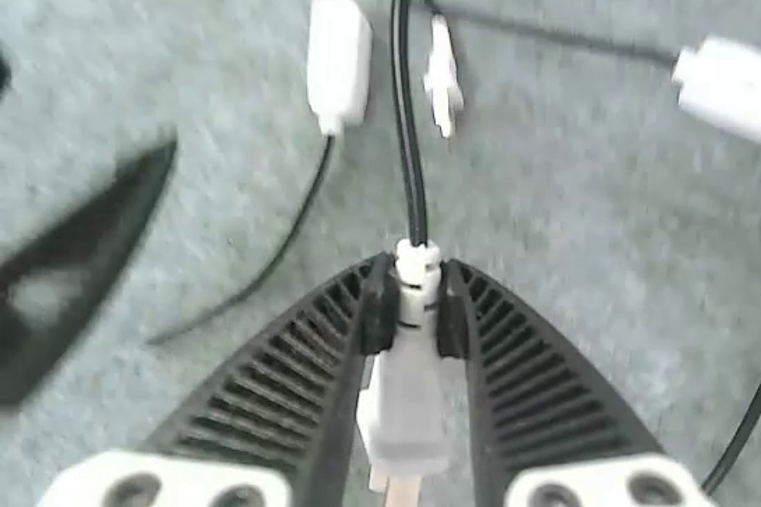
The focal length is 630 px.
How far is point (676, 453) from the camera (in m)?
0.27
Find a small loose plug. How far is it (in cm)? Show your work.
Pixel: (443, 81)
Opposite edges: (431, 33), (451, 135)
Span in the image = sqrt((451 - 431)^2 + (135 - 33)^2) = 104 px
True span: about 5.1 cm
Depth = focal length * true span / span in the image = 630 * 5.1 / 104 = 30.9 cm
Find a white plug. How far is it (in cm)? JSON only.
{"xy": [407, 397], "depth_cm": 12.6}
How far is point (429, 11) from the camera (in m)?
0.31
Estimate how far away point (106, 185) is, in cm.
14.0
